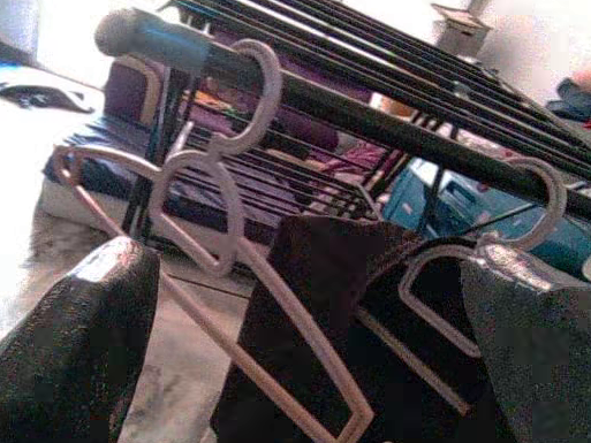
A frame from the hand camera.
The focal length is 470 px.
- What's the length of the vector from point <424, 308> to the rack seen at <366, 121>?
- Around 12.3 cm
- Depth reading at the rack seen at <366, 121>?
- Around 27.0 cm
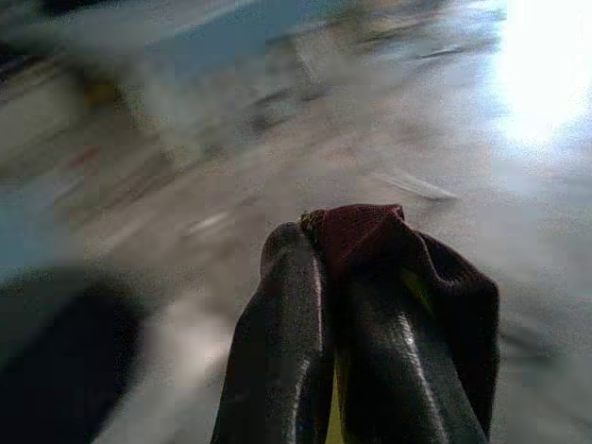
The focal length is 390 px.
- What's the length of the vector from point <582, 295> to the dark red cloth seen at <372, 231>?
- Around 99.1 cm
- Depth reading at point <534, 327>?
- Around 82.1 cm
